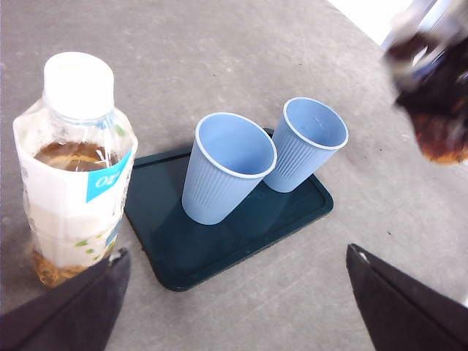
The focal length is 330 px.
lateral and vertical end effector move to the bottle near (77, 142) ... Left by 3.3 inches, up by 1.1 inches
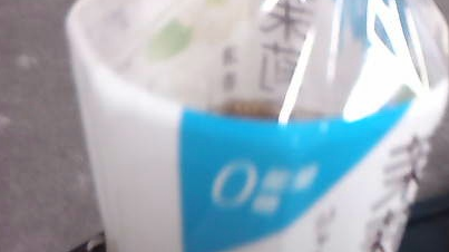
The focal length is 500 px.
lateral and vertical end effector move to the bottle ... Left by 0.5 inches, up by 0.8 inches
